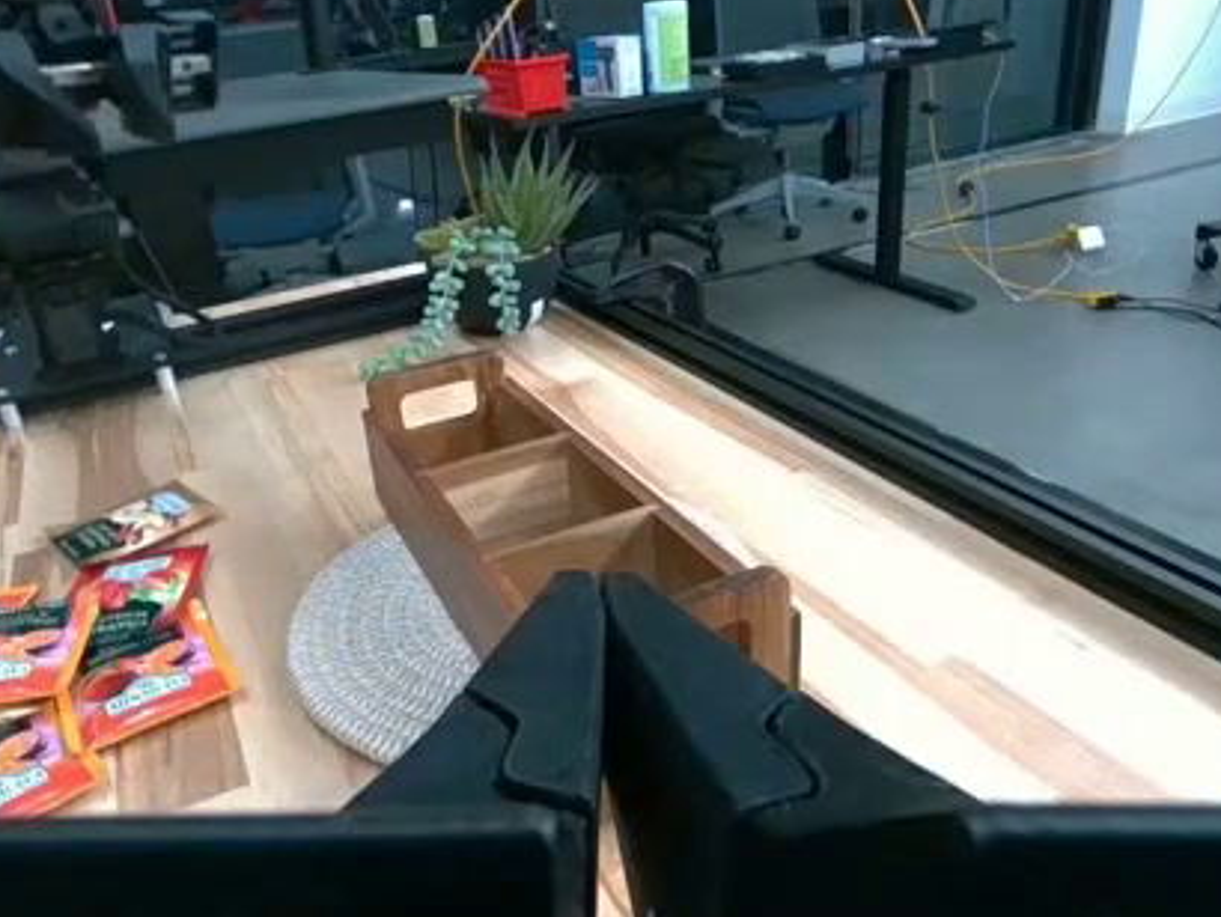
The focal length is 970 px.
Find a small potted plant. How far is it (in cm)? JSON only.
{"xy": [489, 251], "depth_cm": 69.2}
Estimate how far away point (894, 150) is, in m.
3.117
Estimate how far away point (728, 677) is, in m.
0.076
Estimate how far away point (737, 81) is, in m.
2.553
